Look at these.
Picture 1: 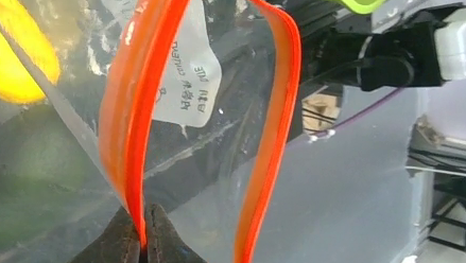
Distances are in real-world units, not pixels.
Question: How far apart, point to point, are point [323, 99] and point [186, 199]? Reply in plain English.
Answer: Around 0.241 m.

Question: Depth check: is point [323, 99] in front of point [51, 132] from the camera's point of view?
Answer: no

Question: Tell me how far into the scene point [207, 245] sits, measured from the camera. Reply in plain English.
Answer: Depth: 0.517 m.

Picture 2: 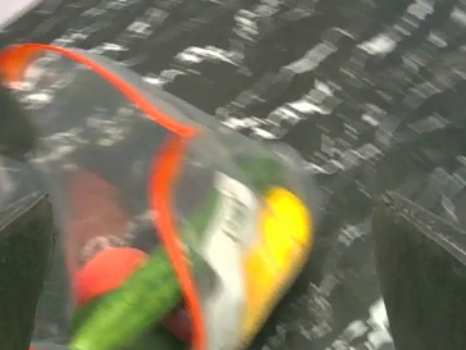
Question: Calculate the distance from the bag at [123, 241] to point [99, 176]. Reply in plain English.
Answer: About 0.039 m.

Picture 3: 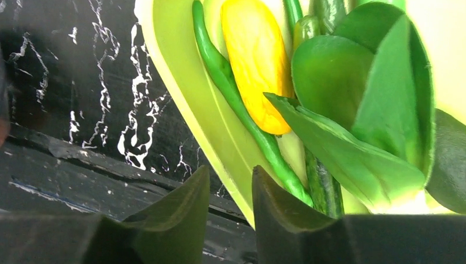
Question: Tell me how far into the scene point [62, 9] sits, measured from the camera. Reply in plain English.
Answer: It's about 0.260 m away.

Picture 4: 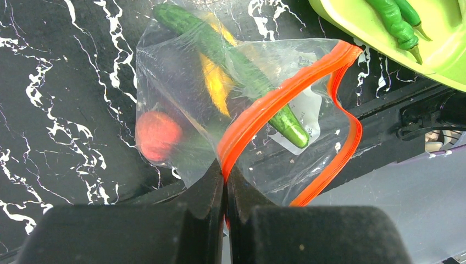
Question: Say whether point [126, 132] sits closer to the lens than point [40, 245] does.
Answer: no

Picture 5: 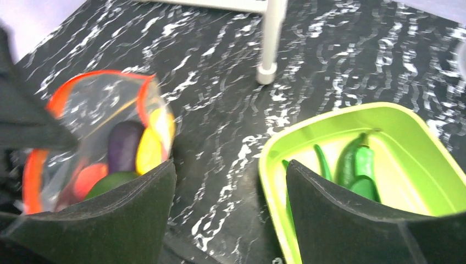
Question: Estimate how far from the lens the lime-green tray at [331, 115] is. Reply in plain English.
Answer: 0.386 m.

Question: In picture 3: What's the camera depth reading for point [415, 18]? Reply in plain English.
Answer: 0.211 m from the camera.

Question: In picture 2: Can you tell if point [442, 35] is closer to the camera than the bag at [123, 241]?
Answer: no

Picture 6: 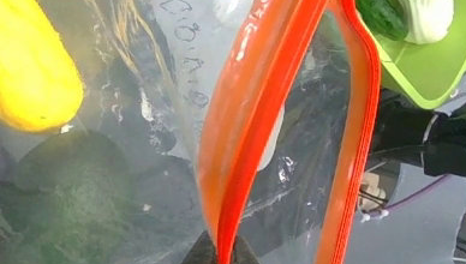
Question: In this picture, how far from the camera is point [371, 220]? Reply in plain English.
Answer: I'd estimate 0.621 m.

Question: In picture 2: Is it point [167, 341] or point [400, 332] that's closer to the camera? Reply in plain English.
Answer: The closer one is point [400, 332].

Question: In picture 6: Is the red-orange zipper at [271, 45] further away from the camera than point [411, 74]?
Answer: no

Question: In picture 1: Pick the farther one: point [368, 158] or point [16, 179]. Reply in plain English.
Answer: Looks like point [368, 158].

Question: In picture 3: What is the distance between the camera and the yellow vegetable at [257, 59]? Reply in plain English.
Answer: Depth: 0.201 m.

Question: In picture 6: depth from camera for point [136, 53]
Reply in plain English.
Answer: Approximately 0.360 m.

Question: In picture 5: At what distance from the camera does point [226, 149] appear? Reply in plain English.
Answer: Approximately 0.455 m.

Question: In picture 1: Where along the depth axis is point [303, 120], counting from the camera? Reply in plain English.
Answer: Maybe 0.595 m.

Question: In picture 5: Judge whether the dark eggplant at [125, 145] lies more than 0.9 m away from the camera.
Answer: no

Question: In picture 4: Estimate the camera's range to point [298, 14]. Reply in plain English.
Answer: Roughly 0.341 m.

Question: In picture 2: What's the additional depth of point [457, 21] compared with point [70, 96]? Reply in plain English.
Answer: I'd say 0.264 m.

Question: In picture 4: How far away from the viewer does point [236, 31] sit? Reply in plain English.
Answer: Maybe 0.334 m.

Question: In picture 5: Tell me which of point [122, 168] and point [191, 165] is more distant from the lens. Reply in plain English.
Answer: point [191, 165]

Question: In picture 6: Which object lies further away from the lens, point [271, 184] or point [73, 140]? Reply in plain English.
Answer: Point [271, 184] is farther.

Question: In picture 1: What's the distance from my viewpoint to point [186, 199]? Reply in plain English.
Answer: 0.475 m or so.

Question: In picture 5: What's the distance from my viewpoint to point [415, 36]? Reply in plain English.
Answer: 0.534 m or so.

